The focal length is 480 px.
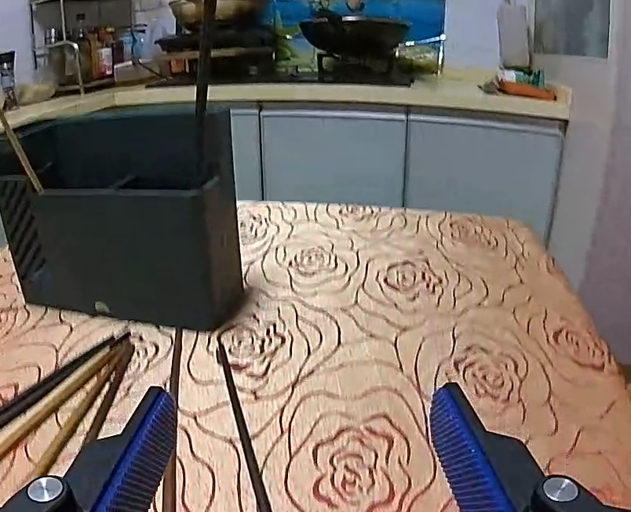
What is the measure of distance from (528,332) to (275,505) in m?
0.245

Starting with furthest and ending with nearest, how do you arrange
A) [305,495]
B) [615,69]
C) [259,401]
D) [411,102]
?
1. [411,102]
2. [615,69]
3. [259,401]
4. [305,495]

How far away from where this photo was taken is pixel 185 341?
35.3 centimetres

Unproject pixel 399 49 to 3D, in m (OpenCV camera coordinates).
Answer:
(0.288, -0.702, 1.522)

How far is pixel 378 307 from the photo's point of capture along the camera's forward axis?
1.301 ft

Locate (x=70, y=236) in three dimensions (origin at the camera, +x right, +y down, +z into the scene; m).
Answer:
(-0.195, -0.017, 0.350)

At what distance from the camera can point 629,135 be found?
0.737 meters

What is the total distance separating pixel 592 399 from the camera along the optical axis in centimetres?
28.0

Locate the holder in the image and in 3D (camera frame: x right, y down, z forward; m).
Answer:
(126, 239), at (-0.139, -0.013, 0.339)

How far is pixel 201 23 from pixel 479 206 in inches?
37.26

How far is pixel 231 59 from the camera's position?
127.9cm

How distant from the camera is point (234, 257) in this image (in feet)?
1.286

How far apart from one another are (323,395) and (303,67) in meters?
1.518

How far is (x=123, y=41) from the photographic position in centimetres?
152.4

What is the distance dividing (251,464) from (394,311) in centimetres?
19.1

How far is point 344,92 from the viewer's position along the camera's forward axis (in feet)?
3.613

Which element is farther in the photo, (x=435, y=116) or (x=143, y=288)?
(x=435, y=116)

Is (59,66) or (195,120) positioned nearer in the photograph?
(195,120)
